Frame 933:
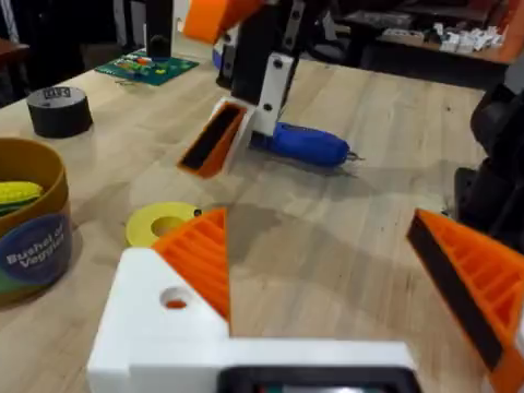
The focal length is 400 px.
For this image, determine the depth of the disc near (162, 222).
41.9 centimeters
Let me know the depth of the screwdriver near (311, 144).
54.3 centimeters
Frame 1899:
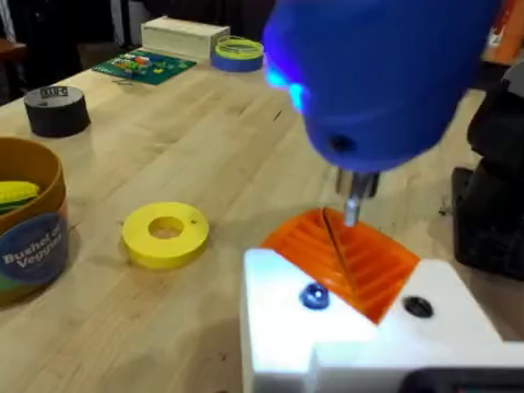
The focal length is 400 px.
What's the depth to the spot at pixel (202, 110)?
68.5 centimeters
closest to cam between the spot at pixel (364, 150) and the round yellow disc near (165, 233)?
The spot at pixel (364, 150)
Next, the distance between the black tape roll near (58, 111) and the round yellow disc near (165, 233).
28.0 centimeters
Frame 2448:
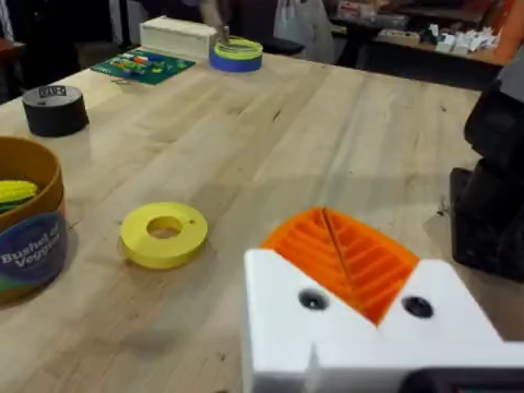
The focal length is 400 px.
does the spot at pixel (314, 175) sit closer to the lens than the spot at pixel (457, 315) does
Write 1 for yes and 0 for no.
0
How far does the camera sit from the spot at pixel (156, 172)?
51.4 centimeters
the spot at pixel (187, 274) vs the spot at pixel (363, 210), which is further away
The spot at pixel (363, 210)
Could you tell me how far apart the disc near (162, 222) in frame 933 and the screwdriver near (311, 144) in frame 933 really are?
23.4 centimeters
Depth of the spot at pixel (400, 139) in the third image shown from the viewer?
66.3 centimeters
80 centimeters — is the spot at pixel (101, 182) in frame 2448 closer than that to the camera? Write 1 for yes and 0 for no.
1
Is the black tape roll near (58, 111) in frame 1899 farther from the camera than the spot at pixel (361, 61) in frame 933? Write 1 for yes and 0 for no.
0
